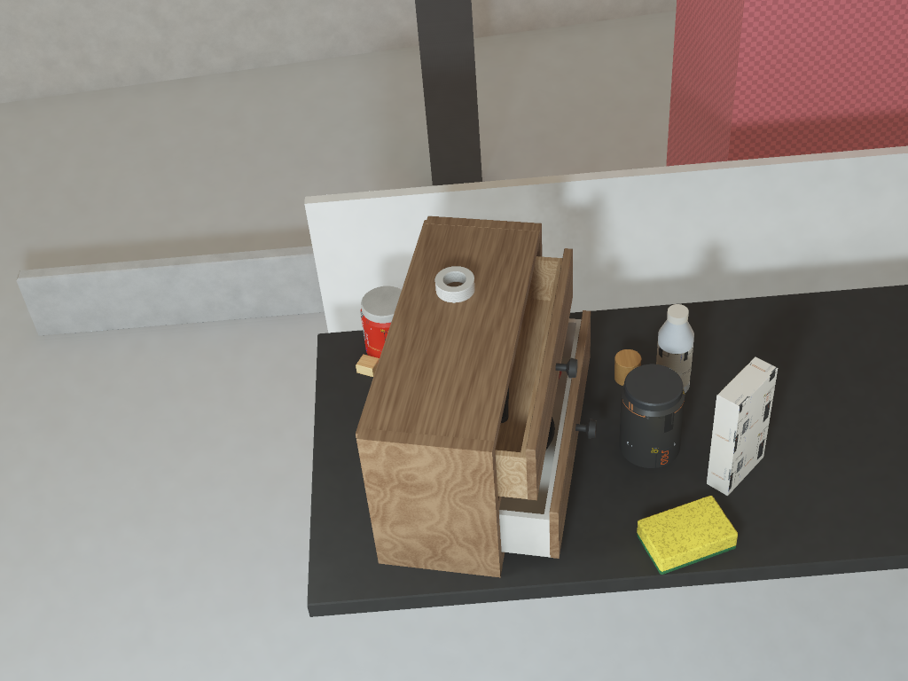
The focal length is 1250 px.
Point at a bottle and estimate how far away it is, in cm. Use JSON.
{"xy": [677, 343], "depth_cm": 180.2}
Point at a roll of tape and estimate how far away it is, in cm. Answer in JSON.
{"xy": [455, 291], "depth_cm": 167.0}
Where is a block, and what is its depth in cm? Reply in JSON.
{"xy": [367, 365], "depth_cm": 193.9}
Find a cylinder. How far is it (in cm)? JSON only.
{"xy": [625, 363], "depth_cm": 187.3}
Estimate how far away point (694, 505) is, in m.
1.685
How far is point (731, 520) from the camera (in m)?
1.703
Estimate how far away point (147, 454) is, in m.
3.084
